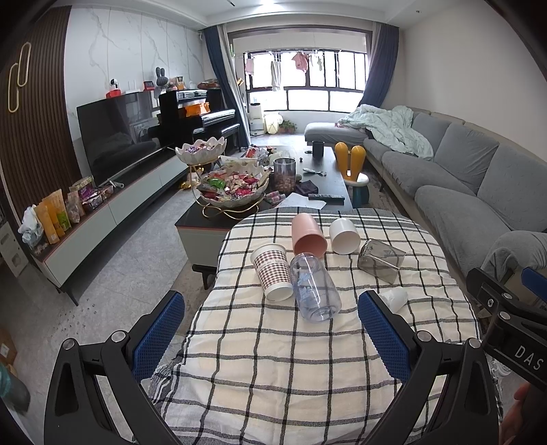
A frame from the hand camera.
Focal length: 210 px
**Question:** If I drag the pink cup at <307, 234> straight toward the small white plastic cup at <392, 297>, which way does it move in the image, left or right?
[a] right
[b] left
**Answer:** a

**Question:** A crop window is centered on the small white plastic cup at <392, 297>. To re-center it on the patterned paper cup at <272, 271>, which way should it slide, right or left?
[a] left
[b] right
**Answer:** a

